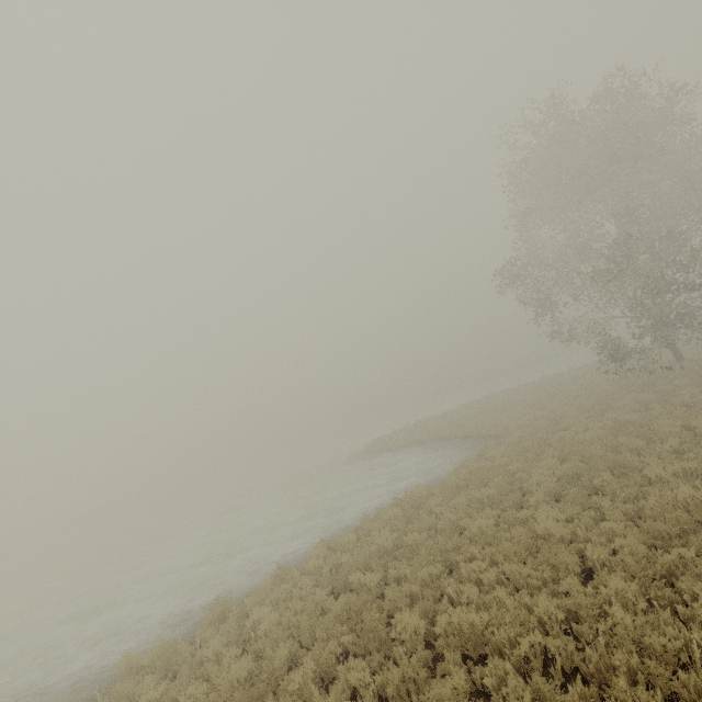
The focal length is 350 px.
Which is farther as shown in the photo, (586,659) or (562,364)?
(562,364)

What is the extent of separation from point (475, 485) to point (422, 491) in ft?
6.55

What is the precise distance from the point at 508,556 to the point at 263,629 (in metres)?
5.61

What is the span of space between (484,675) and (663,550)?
4124 millimetres

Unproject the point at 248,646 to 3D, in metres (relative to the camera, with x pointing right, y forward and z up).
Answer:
(-2.30, 7.87, -6.63)

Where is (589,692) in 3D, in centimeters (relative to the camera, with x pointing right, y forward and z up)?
(303, 446, -434)

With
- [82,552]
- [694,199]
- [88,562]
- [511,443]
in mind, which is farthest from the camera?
[82,552]

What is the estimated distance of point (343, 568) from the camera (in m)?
9.34

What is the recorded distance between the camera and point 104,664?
32.0ft

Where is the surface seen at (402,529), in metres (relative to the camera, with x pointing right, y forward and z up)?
(1.60, 10.98, -5.58)

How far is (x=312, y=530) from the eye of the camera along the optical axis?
50.3ft

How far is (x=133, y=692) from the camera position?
7289mm

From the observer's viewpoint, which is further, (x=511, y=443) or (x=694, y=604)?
(x=511, y=443)

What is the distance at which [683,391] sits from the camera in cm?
1508

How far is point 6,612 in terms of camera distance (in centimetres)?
1900

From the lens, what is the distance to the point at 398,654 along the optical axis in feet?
20.2

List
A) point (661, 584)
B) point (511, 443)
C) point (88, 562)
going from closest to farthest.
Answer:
point (661, 584) → point (511, 443) → point (88, 562)

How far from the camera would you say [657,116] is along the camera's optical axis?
1822 centimetres

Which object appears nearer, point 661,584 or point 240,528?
point 661,584

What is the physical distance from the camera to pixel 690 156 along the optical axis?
1986 centimetres
